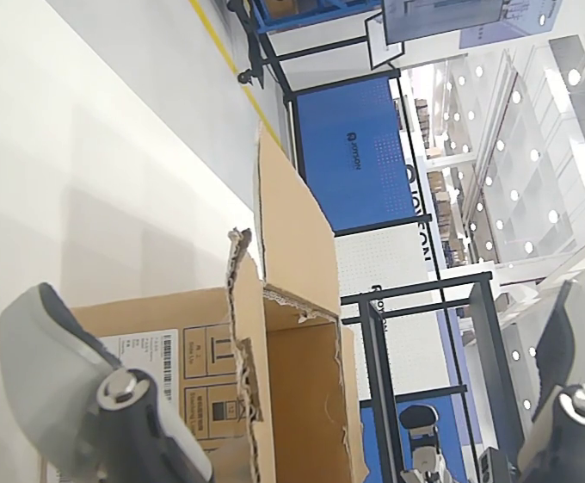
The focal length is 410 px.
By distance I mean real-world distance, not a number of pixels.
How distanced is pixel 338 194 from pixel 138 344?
11.398ft

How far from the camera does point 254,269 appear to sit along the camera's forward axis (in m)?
0.286

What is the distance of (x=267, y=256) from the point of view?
0.285 metres

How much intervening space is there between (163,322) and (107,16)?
1.679 meters

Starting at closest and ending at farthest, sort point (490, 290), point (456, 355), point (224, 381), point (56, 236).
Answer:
point (224, 381) → point (56, 236) → point (490, 290) → point (456, 355)

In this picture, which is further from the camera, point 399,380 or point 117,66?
point 399,380

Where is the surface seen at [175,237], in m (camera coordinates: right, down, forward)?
(-0.134, -0.004, 0.505)

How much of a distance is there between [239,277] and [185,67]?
2.152 meters

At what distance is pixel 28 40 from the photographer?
0.348 m

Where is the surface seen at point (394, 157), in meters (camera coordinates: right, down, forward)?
(0.908, -0.758, 3.652)

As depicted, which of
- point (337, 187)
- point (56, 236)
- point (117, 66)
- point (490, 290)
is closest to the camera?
point (56, 236)

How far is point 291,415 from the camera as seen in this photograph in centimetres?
55.8

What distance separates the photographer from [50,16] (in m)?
0.374

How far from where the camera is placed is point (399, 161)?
3.629 metres

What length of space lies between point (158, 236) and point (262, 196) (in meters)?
0.220

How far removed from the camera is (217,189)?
651 millimetres

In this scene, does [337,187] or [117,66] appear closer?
[117,66]

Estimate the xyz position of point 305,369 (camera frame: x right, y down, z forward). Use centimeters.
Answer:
(1.8, 18.1, 57.7)

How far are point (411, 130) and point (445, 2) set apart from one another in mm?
1243

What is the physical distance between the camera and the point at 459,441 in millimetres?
2840

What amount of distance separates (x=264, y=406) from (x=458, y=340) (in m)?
3.213

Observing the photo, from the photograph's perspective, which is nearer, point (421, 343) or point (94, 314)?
point (94, 314)

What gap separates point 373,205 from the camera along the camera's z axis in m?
3.581
